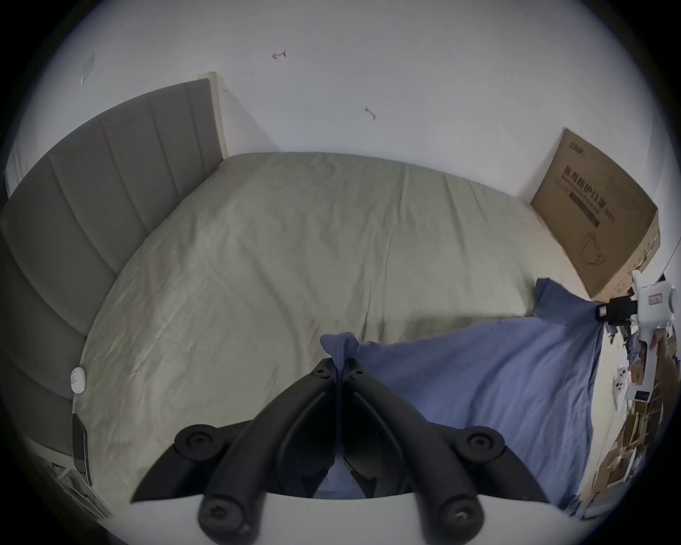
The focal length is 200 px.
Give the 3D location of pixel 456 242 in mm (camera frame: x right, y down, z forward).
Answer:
(249, -66, 388)

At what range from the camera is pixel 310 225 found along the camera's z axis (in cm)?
38.0

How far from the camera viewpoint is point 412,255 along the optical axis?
0.351 m

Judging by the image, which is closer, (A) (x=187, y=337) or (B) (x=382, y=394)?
(B) (x=382, y=394)

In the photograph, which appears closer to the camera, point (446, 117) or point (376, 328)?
point (376, 328)

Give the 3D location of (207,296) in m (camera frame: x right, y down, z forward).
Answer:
(-0.206, 0.035, 0.266)

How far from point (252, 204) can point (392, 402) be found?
1.553 feet

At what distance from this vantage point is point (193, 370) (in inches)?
7.72

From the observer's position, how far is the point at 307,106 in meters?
0.555

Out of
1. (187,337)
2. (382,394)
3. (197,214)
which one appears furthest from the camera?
(197,214)

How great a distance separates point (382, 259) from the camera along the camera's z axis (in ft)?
1.106

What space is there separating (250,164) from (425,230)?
60.1 centimetres

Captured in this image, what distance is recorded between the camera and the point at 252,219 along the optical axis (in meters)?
0.386

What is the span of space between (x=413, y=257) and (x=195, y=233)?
0.444m

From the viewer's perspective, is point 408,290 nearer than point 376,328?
No

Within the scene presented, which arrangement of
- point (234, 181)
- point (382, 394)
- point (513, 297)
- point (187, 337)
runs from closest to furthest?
point (382, 394), point (187, 337), point (513, 297), point (234, 181)

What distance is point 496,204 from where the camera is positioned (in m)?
0.577

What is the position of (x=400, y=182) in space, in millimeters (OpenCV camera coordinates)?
(177, -267, 541)

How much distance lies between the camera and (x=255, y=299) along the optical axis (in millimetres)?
271

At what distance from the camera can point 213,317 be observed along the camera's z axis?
246mm

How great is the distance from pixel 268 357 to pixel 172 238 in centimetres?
35.9

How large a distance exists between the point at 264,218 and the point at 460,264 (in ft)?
1.328

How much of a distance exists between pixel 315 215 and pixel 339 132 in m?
0.467
